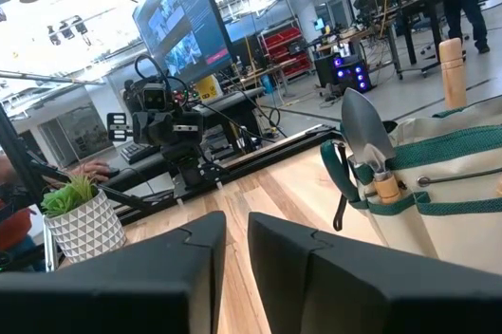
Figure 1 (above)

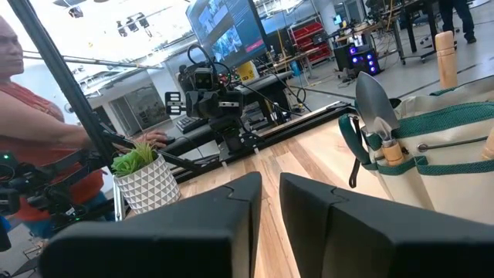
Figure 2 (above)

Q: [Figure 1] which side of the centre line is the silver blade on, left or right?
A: right
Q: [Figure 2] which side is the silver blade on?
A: right
